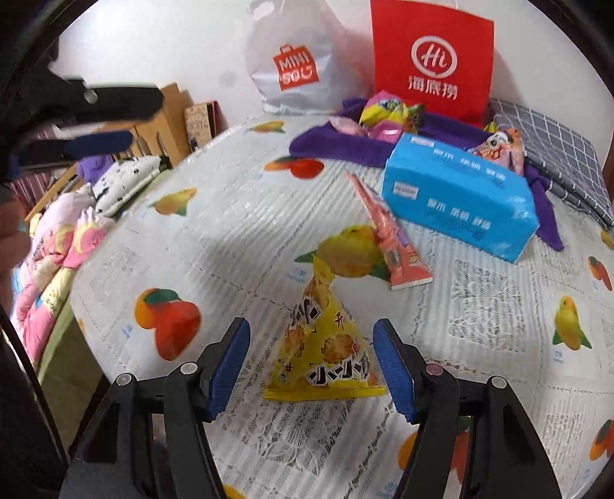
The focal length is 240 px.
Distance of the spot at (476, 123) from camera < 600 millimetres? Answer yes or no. yes
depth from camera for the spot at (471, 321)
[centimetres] 14.5 centimetres
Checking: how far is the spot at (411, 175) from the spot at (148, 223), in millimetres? 309 millimetres
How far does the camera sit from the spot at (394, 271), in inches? 6.7 inches
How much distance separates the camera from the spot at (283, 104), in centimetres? 43.8 centimetres
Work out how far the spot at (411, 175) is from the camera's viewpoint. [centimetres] 18.2 centimetres
